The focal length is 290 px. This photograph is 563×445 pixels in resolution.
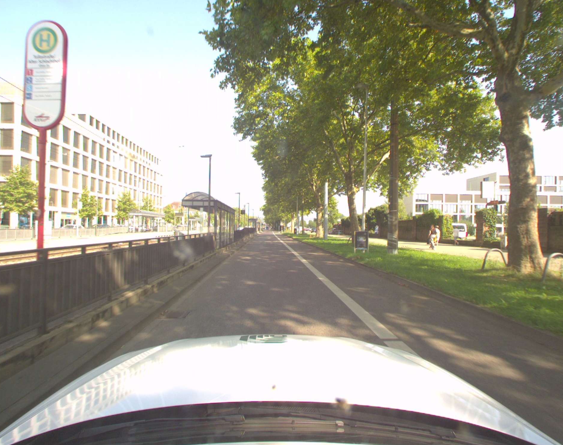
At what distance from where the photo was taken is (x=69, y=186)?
49044mm

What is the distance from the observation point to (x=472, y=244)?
23.2 meters

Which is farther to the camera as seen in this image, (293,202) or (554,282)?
(293,202)

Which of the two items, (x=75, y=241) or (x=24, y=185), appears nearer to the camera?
(x=75, y=241)

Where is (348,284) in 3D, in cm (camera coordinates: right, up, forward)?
(169, -159, 767)

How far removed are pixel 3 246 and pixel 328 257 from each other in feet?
53.5

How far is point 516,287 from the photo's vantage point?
22.5ft

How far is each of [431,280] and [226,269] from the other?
20.9 feet

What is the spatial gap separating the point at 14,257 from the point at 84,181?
49374mm

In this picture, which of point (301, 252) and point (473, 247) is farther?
point (473, 247)

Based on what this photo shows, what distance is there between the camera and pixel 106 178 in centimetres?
6096

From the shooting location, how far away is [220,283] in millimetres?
7875

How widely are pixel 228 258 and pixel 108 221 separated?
60.6 m

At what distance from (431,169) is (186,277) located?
2514 centimetres

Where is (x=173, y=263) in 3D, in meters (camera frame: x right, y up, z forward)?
(-2.98, -1.12, 7.70)

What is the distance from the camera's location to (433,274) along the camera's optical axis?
8.35 metres

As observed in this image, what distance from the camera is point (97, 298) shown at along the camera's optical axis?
4144 millimetres

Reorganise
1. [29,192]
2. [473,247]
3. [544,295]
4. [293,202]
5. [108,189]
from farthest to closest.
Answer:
[108,189] > [293,202] > [29,192] > [473,247] > [544,295]

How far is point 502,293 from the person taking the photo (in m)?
6.05

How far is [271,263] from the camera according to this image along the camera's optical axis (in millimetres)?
12278

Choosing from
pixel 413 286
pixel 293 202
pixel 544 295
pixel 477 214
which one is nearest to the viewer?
pixel 544 295

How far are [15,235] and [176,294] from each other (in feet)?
68.0

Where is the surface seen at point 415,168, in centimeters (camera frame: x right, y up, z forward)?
(1151, 464, 2622)
